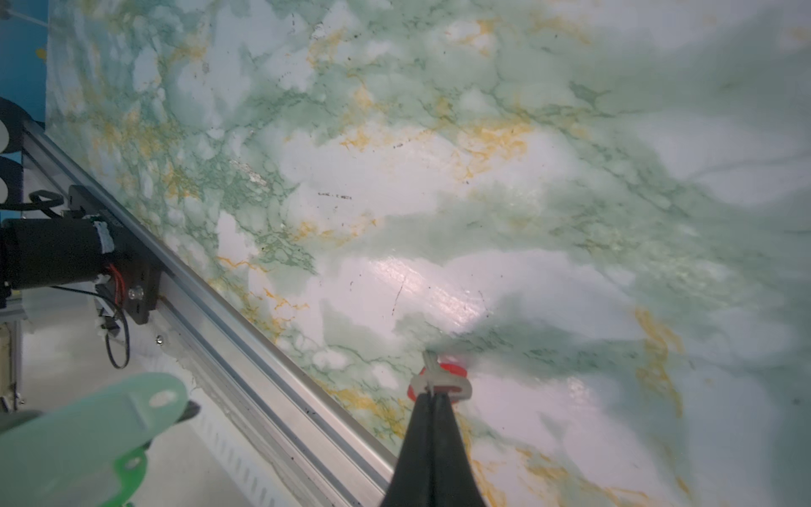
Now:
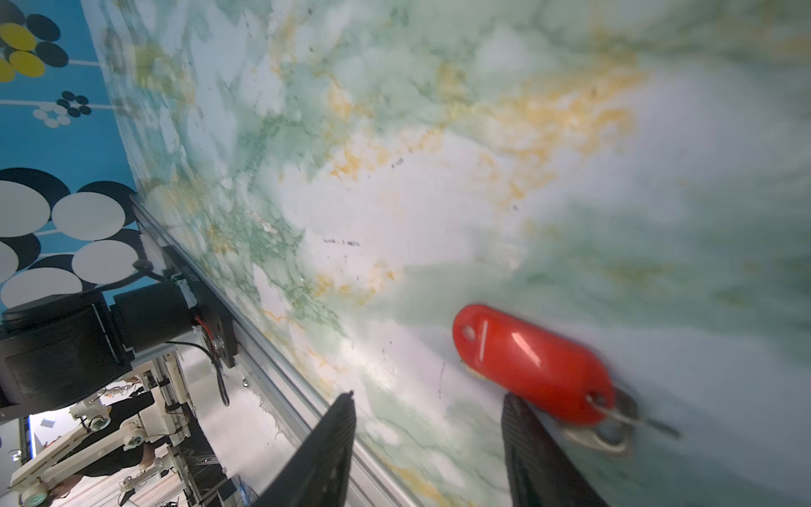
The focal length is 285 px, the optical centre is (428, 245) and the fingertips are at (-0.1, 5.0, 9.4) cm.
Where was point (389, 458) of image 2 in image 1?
[331, 383]
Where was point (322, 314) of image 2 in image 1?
[296, 256]
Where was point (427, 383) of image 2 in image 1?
[384, 305]
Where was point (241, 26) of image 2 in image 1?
[286, 21]
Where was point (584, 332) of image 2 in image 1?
[492, 254]
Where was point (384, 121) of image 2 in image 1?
[395, 118]
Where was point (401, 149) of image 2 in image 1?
[403, 137]
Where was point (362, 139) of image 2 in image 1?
[374, 125]
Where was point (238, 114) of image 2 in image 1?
[255, 80]
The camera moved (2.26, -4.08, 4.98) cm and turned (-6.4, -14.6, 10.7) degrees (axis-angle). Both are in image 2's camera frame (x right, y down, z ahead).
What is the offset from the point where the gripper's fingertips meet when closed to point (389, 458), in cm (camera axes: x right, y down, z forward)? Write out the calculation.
In image 1: (331, 383)
Lens distortion: small
Without the rotation = (331, 383) rotated by (6.4, 14.6, -10.7) degrees = (431, 349)
Parallax in y = 349 − 458 = -109 px
Pixels from centre = 349 − 245 = 104 px
Depth = (focal length × move down − pixels from centre × move ahead) ÷ parallax = (285 × (-4.08) − 104 × 4.98) ÷ (-109) = (-1162.8 − 517.92) ÷ (-109) = -1680.72 ÷ (-109) = 15.4 cm
Right of the camera ≈ -2.2 cm
Down from the camera ≈ 10.8 cm
From the fingertips = (right, down, depth) − fingertips = (-2.2, 10.8, 15.4) − (-0.1, 5.0, 9.4) = (-2.1, 5.8, 6.0) cm
Between the fingers? no
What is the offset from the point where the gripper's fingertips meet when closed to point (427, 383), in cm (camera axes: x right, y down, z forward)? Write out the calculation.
In image 1: (384, 305)
Lens distortion: small
Without the rotation = (384, 305) rotated by (6.4, 14.6, -10.7) degrees = (466, 273)
Parallax in y = 273 − 383 = -110 px
Pixels from centre = 273 − 245 = 28 px
Depth = (focal length × move down − pixels from centre × move ahead) ÷ parallax = (285 × (-4.08) − 28 × 4.98) ÷ (-110) = (-1162.8 − 139.44) ÷ (-110) = -1302.24 ÷ (-110) = 11.8 cm
Right of the camera ≈ 0.0 cm
Down from the camera ≈ 5.4 cm
From the fingertips = (right, down, depth) − fingertips = (0.0, 5.4, 11.8) − (-0.1, 5.0, 9.4) = (0.1, 0.4, 2.4) cm
Between the fingers? no
